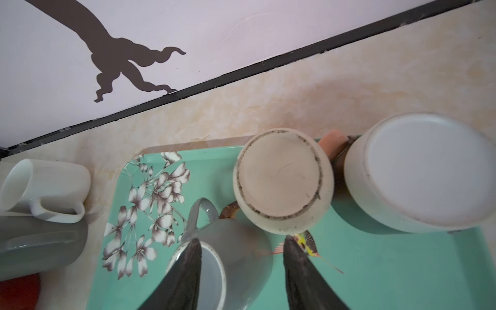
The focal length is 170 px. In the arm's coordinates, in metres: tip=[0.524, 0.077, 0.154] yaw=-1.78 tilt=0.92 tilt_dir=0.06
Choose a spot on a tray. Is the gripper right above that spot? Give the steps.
Tray: pixel (389, 268)
Spot straight below the gripper: (278, 238)
Gap right in the image ≈ 0.108 m
Gap up in the image ≈ -0.022 m
Image right, in the arm's axes = (cos(yaw), sin(yaw)) = (cos(-1.78), sin(-1.78)) = (-0.208, -0.978)
Image up, in the arm's axes = (-sin(yaw), cos(yaw)) = (0.978, -0.208)
Move = gap right · image right + gap up · image up = 0.108 · (-0.208, -0.978) + (-0.022) · (0.978, -0.208) = (-0.044, -0.101) m
New position = tip + move = (0.524, 0.077) + (-0.044, -0.101) = (0.480, -0.024) m
Distance to move = √((-0.044)² + (-0.101)²) = 0.110 m
Lined up (within 0.02 m)? 0.110 ≥ 0.02, so no
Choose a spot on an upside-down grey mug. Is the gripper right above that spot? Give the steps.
Upside-down grey mug: pixel (249, 268)
Spot straight below the gripper: (278, 238)
Gap right in the image ≈ -0.018 m
Gap up in the image ≈ -0.021 m
Image right, in the arm's axes = (cos(yaw), sin(yaw)) = (cos(-1.78), sin(-1.78)) = (-0.208, -0.978)
Image up, in the arm's axes = (-sin(yaw), cos(yaw)) = (0.978, -0.208)
Move = gap right · image right + gap up · image up = -0.018 · (-0.208, -0.978) + (-0.021) · (0.978, -0.208) = (-0.017, 0.022) m
New position = tip + move = (0.524, 0.077) + (-0.017, 0.022) = (0.507, 0.099) m
Distance to move = √((-0.017)² + 0.022²) = 0.028 m
Lined up (within 0.02 m)? 0.028 ≥ 0.02, so no
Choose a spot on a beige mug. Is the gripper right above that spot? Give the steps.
Beige mug: pixel (281, 180)
Spot straight below the gripper: (278, 238)
Gap right in the image ≈ 0.019 m
Gap up in the image ≈ 0.043 m
Image right, in the arm's axes = (cos(yaw), sin(yaw)) = (cos(-1.78), sin(-1.78)) = (-0.208, -0.978)
Image up, in the arm's axes = (-sin(yaw), cos(yaw)) = (0.978, -0.208)
Move = gap right · image right + gap up · image up = 0.019 · (-0.208, -0.978) + 0.043 · (0.978, -0.208) = (0.038, -0.028) m
New position = tip + move = (0.524, 0.077) + (0.038, -0.028) = (0.562, 0.049) m
Distance to move = √(0.038² + (-0.028)²) = 0.047 m
Lined up (within 0.02 m)? 0.047 ≥ 0.02, so no
